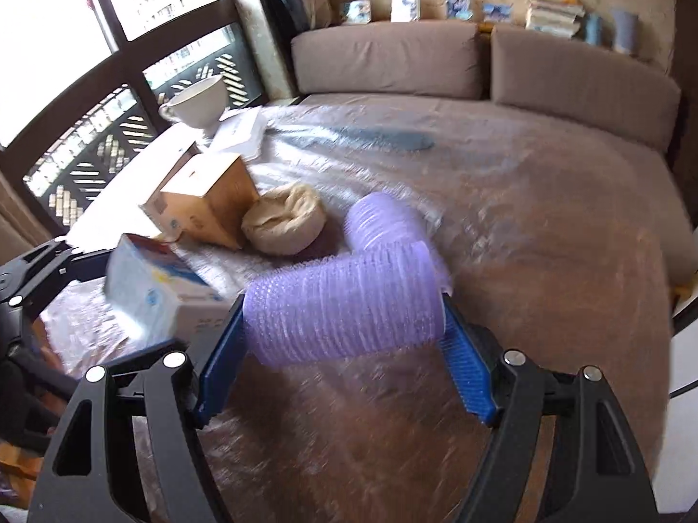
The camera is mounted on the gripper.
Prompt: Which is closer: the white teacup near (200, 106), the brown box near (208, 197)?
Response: That's the brown box.

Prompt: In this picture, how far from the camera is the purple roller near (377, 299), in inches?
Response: I'd estimate 3.6 inches.

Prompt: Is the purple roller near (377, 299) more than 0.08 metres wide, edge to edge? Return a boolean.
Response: False

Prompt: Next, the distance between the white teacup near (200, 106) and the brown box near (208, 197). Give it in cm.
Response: About 23.1 centimetres apart.

